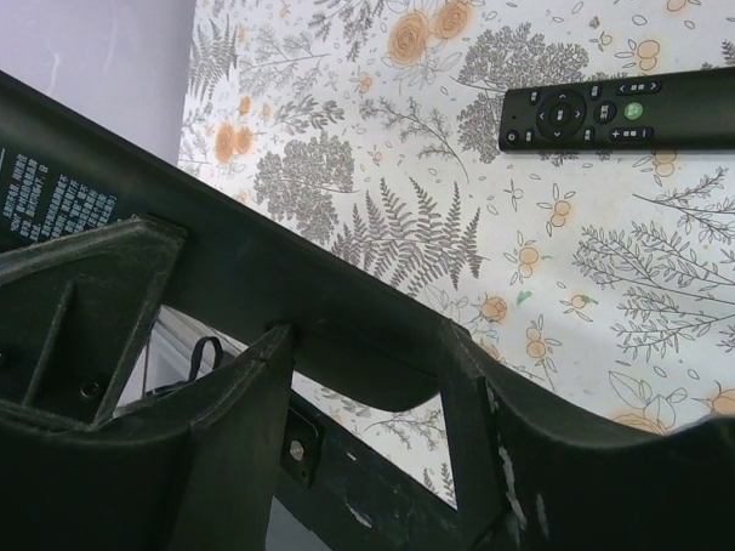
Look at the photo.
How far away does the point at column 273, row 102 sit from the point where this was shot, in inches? about 19.5 in
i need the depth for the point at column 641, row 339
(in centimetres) about 26.4 cm
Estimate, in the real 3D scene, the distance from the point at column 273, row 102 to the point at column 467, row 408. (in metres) about 0.459 m
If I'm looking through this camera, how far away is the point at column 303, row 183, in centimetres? about 46.4 cm
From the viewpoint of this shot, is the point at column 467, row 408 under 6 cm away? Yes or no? no
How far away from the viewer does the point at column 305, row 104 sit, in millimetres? about 460 mm
